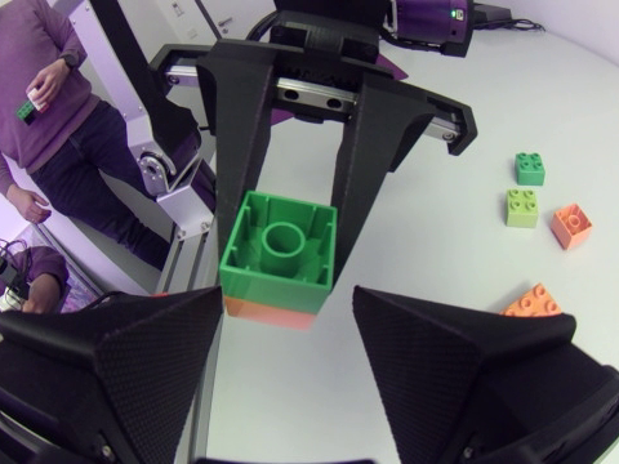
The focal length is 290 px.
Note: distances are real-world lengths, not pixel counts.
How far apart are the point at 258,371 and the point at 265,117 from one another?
216 millimetres

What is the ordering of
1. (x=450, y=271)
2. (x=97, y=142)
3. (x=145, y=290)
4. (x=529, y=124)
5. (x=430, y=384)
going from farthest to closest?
1. (x=145, y=290)
2. (x=97, y=142)
3. (x=529, y=124)
4. (x=450, y=271)
5. (x=430, y=384)

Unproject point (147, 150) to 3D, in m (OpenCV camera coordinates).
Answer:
(-0.178, -0.089, 0.280)

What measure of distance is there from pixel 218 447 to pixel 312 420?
3.54 inches

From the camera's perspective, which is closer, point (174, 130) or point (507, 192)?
point (507, 192)

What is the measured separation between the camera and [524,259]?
205 mm

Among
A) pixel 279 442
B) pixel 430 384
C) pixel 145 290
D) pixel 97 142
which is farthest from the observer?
pixel 145 290

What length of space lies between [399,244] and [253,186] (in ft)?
0.66

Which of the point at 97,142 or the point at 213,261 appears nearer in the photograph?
the point at 213,261

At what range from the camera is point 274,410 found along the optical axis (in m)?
0.21

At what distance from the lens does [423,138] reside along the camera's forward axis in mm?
362

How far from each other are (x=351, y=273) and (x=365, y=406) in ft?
0.41

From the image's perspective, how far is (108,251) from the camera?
997 mm

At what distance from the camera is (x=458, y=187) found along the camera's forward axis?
11.26 inches

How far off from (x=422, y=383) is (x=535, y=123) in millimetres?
407

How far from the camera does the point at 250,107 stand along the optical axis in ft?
0.31

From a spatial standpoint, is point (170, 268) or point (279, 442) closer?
point (279, 442)

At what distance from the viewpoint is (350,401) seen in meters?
0.19

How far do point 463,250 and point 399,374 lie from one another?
192mm

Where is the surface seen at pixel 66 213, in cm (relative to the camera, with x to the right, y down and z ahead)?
(-86.6, -5.5, 78.3)

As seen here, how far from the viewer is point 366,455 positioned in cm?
15.9

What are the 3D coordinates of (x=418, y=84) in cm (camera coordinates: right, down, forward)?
(20.9, -27.3, 47.4)

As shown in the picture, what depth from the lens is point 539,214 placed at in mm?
221
